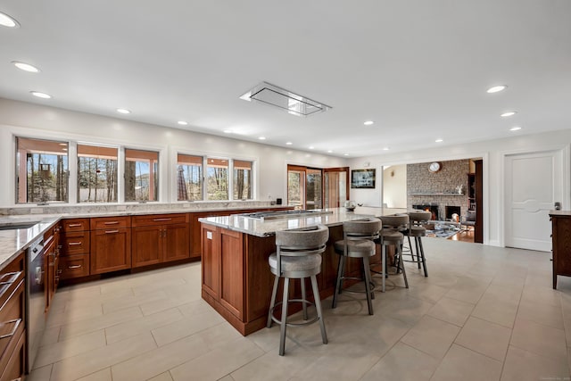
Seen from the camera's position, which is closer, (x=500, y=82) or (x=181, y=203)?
(x=500, y=82)

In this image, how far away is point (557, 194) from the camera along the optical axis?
470 cm

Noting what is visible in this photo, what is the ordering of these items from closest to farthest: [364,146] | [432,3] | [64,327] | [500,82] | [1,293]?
[1,293] < [432,3] < [64,327] < [500,82] < [364,146]

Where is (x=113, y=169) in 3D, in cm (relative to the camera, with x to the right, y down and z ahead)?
(-291, -36, 401)

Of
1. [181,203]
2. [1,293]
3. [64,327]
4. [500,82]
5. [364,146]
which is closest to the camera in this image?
[1,293]

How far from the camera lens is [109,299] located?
2736mm

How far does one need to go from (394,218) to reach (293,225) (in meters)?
1.47

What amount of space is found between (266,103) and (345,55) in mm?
1393

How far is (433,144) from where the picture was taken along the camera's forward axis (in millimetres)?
5953

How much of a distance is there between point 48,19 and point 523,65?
3.97 m

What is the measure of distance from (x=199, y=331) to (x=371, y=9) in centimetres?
286

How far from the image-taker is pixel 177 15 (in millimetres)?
1639

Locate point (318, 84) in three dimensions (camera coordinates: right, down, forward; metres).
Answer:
(0.38, -1.20, 2.68)

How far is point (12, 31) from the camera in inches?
70.1

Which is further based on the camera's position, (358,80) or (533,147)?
(533,147)

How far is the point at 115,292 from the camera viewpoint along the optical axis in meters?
2.94

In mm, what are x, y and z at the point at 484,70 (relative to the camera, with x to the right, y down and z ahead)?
(1981, -1188, 2350)

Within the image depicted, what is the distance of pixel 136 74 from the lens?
2447mm

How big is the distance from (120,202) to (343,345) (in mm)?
3971

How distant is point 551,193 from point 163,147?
769 centimetres

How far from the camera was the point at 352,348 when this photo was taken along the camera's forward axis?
186cm

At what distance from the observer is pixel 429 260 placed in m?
4.25
